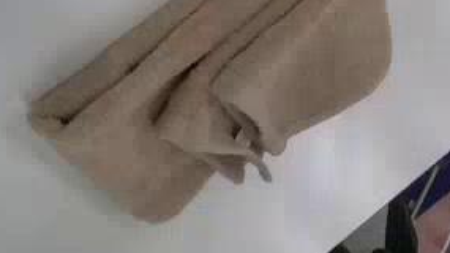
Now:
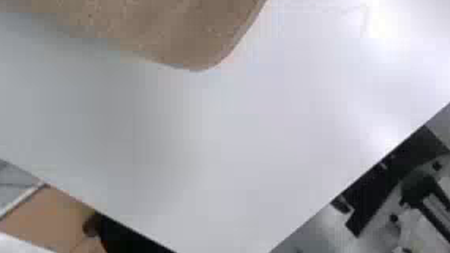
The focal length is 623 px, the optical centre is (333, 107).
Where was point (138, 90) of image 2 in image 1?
[92, 240]
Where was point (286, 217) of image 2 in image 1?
out of view
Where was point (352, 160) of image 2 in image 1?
out of view
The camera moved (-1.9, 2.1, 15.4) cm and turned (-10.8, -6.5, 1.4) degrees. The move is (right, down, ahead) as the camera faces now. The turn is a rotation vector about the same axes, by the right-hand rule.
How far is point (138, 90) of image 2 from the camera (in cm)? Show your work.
In image 1: (92, 240)
Lens distortion: small
Corrected for the turn = (92, 240) rotated by (10.8, 6.5, -1.4) degrees = (176, 123)
Parallax in x = 176 - 138 = 38 px
Pixels from centre = 176 - 333 = -157 px
Depth = (focal length * move right - pixels from centre * move ahead) / parallax = (623 * (-1.9) - (-157) * 15.4) / 38 = (-1183.7 - (-2417.8)) / 38 = 1234.1 / 38 = 32.5 cm
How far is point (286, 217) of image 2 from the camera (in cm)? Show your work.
In image 1: out of view, so can't triangulate
Depth by eye: about 66.0 cm
